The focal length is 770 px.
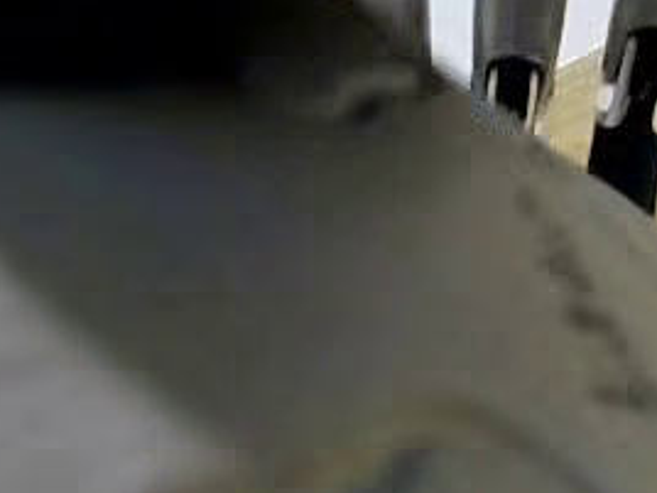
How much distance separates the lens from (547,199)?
3.29 inches

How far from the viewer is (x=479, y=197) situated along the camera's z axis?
0.241 feet

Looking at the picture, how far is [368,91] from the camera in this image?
0.067 metres

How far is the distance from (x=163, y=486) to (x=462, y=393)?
29 mm

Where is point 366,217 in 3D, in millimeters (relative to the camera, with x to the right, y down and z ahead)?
(3, -2, 62)

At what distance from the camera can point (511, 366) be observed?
2.63 inches

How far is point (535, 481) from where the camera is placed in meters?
0.061

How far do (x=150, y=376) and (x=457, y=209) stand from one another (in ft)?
0.119

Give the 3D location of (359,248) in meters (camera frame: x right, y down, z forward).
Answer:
(0.002, 0.000, 0.060)

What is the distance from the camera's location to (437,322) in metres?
0.063

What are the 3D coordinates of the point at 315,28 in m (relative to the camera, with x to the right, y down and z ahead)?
(-0.001, -0.018, 0.065)

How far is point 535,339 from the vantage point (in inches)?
2.78

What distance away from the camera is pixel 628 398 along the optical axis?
0.239 ft

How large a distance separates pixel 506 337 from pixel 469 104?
26 mm

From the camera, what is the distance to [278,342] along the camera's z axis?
0.169ft
